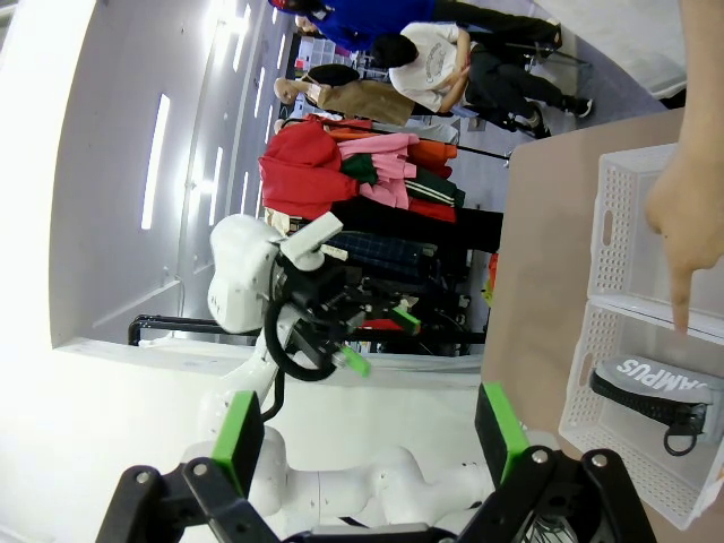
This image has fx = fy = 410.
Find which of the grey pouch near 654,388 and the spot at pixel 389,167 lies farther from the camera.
The spot at pixel 389,167 is deeper.
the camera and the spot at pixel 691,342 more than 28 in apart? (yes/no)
no
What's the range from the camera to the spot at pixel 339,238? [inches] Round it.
The spot at pixel 339,238 sits about 74 in away.
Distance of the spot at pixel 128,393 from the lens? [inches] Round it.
Roughly 67 in from the viewpoint.
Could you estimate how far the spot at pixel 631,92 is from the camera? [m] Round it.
I'd estimate 1.41 m.
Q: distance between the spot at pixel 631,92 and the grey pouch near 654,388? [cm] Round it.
They're about 161 cm apart.
